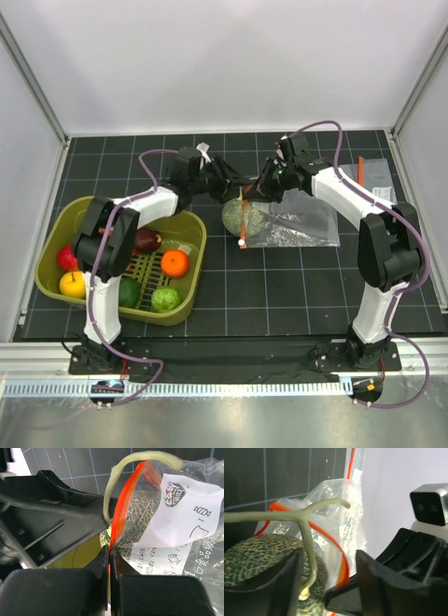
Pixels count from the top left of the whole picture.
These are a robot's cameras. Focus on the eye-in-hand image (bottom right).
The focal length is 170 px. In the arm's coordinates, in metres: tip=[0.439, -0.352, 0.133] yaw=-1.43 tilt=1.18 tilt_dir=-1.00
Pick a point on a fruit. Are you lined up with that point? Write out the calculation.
Fruit: pixel (247, 555)
Spot straight below the gripper: (237, 526)
Error right in the picture ≈ -0.042 m, after correcting for the viewing angle (in raw pixels, the point is right of the landing spot)
Error up in the picture ≈ 0.008 m, after correcting for the viewing angle (in raw pixels, the point is below the landing spot)
Picture right, in the arm's axes = (cos(yaw), sin(yaw)) = (cos(-1.43), sin(-1.43)) = (0.140, -0.990)
Picture up, in the arm's axes = (-sin(yaw), cos(yaw)) = (0.990, 0.140)
Move = error right × picture right + error up × picture up = -0.042 × (0.140, -0.990) + 0.008 × (0.990, 0.140) = (0.002, 0.043) m
New position = tip + move = (0.439, -0.352) + (0.002, 0.043) = (0.441, -0.309) m
Length of the move = √(0.002² + 0.043²) = 0.043 m
Lined up (within 0.02 m)? 0.043 ≥ 0.02, so no
